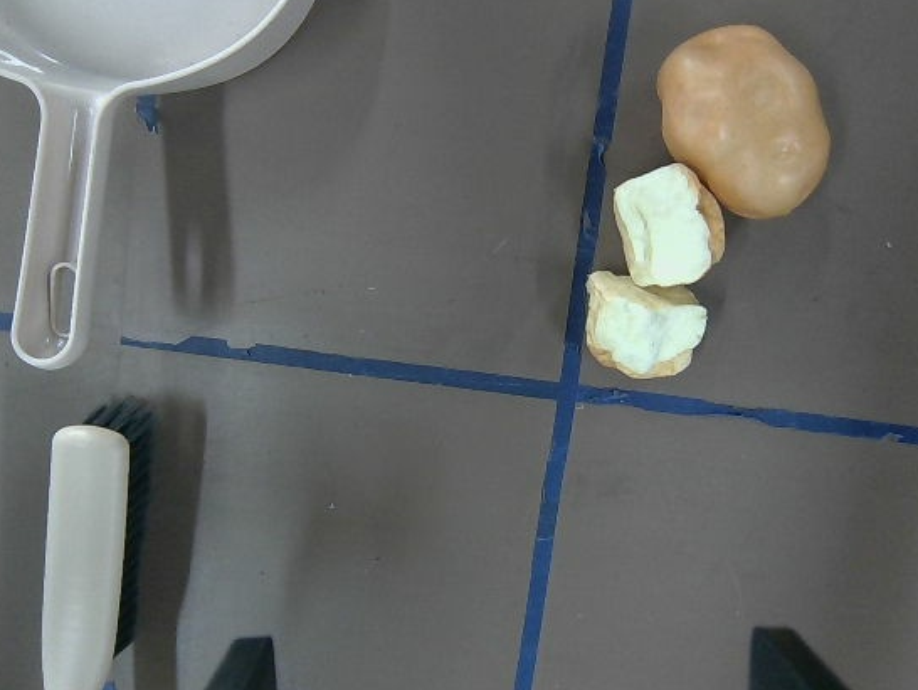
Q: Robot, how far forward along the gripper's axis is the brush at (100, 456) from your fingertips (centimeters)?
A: About 23.1 cm.
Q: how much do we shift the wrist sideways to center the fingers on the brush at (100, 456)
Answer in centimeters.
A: 18.7 cm left.
